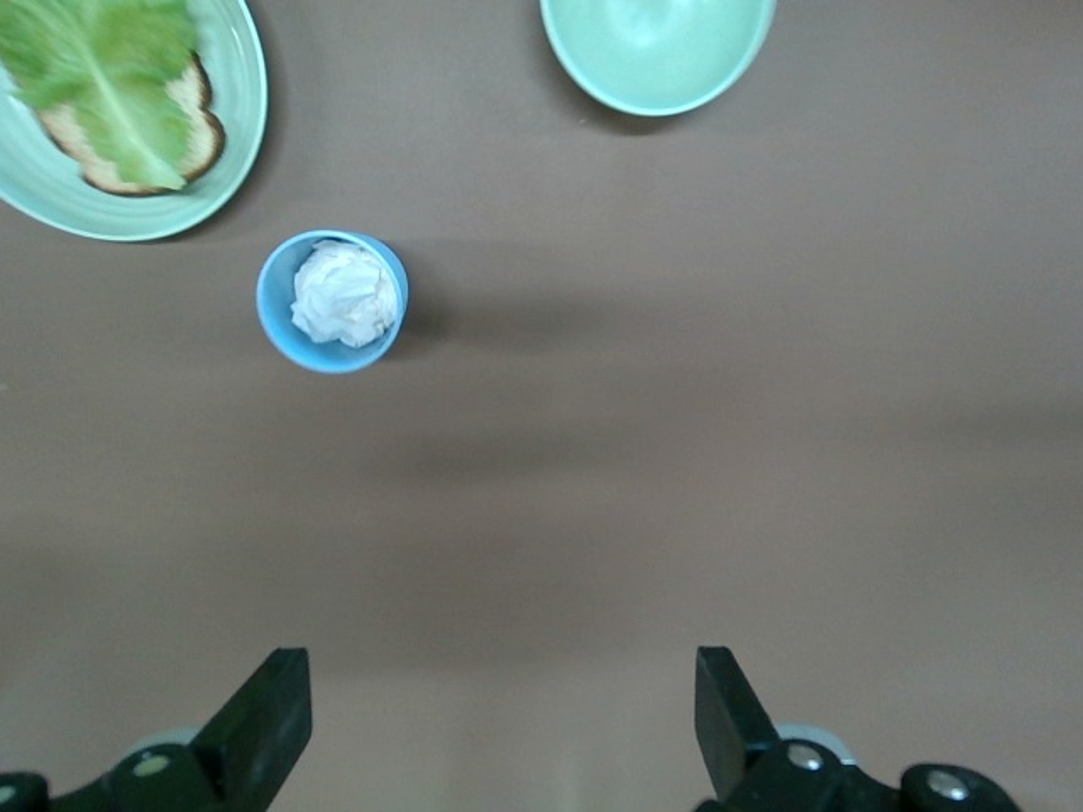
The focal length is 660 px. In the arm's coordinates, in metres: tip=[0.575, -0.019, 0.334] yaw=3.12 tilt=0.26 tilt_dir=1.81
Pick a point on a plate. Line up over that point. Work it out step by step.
Plate: pixel (648, 58)
Where the gripper would land: (500, 344)
Offset right in the picture: about 0.102 m
Offset up in the picture: about 0.186 m
Picture right, in the arm's axes = (cos(yaw), sin(yaw)) = (cos(3.12), sin(3.12)) = (-1.000, 0.022)
Picture up, in the arm's axes = (-sin(yaw), cos(yaw)) = (-0.022, -1.000)
Move = offset right * picture right + offset up * picture up = 0.102 * (-1.000, 0.022) + 0.186 * (-0.022, -1.000) = (-0.106, -0.184) m
Goal = tip + move = (0.575, -0.019) + (-0.106, -0.184) = (0.469, -0.203) m
Distance to move = sqrt((-0.106)^2 + (-0.184)^2) = 0.212 m
Already lined up (within 0.02 m)? 0.212 >= 0.02, so no
